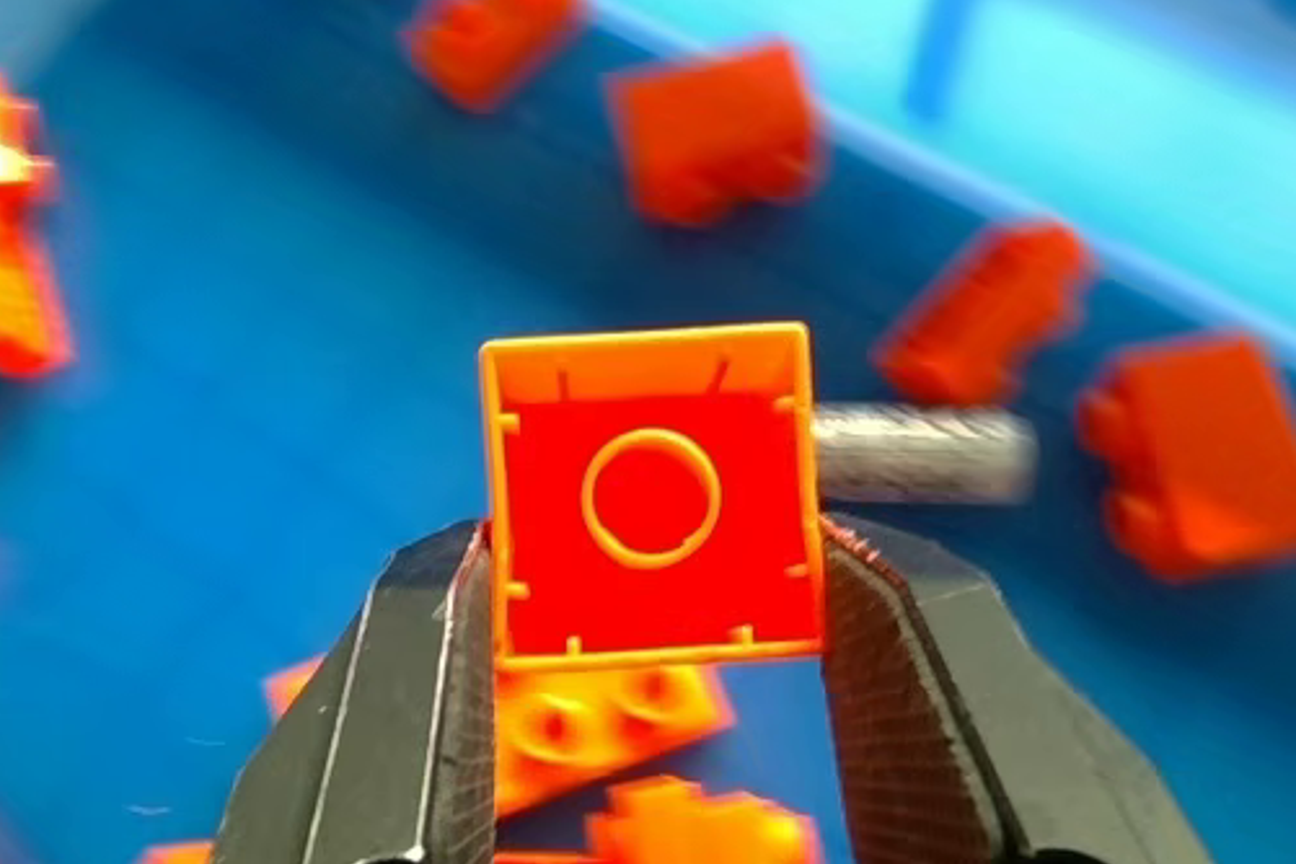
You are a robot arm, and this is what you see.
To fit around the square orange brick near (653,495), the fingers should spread 3cm.
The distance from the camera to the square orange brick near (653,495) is 10cm.
